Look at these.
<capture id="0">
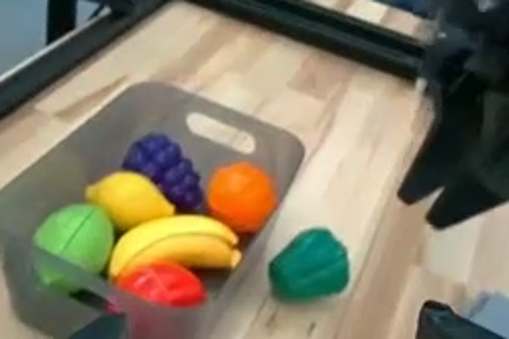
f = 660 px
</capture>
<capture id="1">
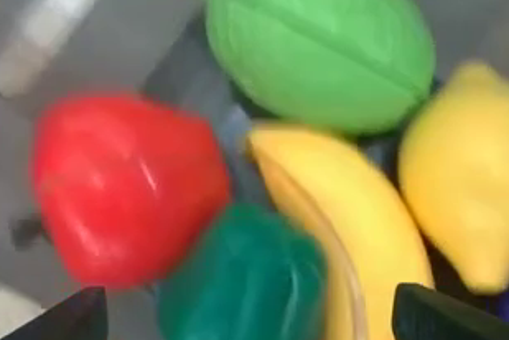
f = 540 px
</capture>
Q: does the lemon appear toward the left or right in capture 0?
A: left
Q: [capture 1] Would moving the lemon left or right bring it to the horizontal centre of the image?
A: left
